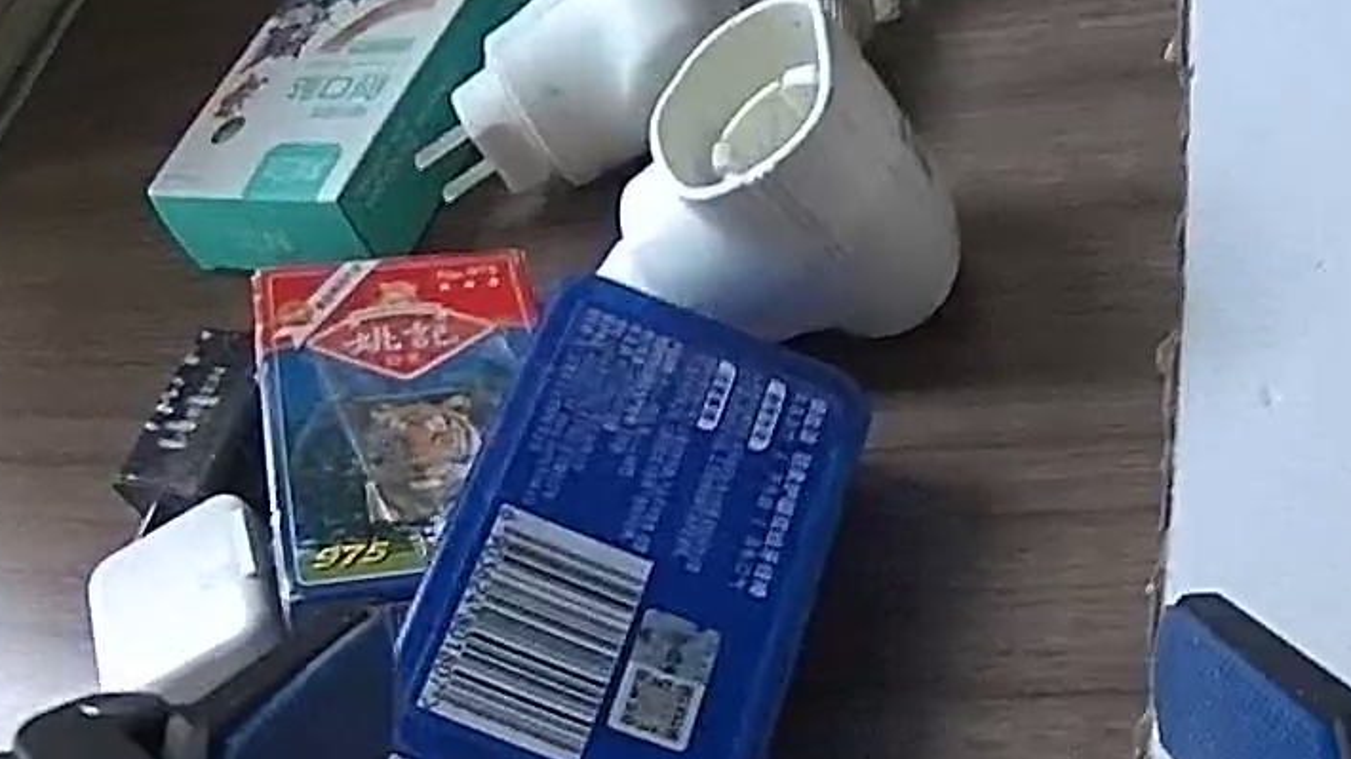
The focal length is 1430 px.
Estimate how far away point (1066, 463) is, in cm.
24.3
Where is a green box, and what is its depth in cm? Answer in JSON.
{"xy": [292, 162], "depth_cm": 32.8}
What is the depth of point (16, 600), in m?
0.307
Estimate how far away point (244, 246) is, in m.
0.343
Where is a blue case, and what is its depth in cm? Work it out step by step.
Pixel: (630, 558)
Edges: (450, 519), (796, 649)
Size in the image = sqrt((796 - 450)^2 + (649 - 519)^2) = 370 px
Physical size: about 5.5 cm
Distance = focal length * physical size / size in the image = 1430 * 5.5 / 370 = 21.3 cm
